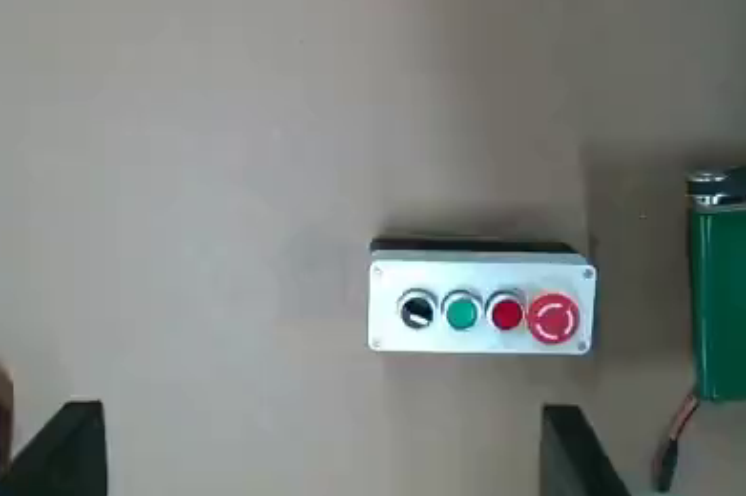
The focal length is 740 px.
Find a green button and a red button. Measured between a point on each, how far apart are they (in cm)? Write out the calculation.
Green button: at (464, 313), depth ≈ 54.8 cm
Red button: at (552, 313), depth ≈ 54.0 cm
Difference across the image ≈ 6.3 cm
Depth difference = 54.8 - 54.0 = 0.8 cm
Total distance = √(difference across the image² + depth difference²) = √(6.3² + 0.8²) = 6.4 cm
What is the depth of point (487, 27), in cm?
59.2
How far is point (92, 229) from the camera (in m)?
0.615
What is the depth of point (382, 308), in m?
0.557
